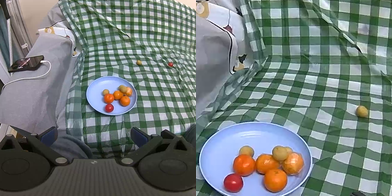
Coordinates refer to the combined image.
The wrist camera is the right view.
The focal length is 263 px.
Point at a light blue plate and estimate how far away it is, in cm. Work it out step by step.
Position in the image: (224, 148)
Edges: (199, 164), (312, 160)
Apparent size = sqrt((312 - 199)^2 + (164 - 160)^2) = 113 px
Actual size ≈ 19.7 cm
Depth = focal length * actual size / apparent size = 263 * 19.7 / 113 = 45.9 cm
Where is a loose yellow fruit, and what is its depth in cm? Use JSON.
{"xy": [361, 111], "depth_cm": 57.6}
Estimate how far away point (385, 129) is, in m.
0.544
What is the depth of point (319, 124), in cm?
56.7
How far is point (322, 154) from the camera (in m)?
0.498
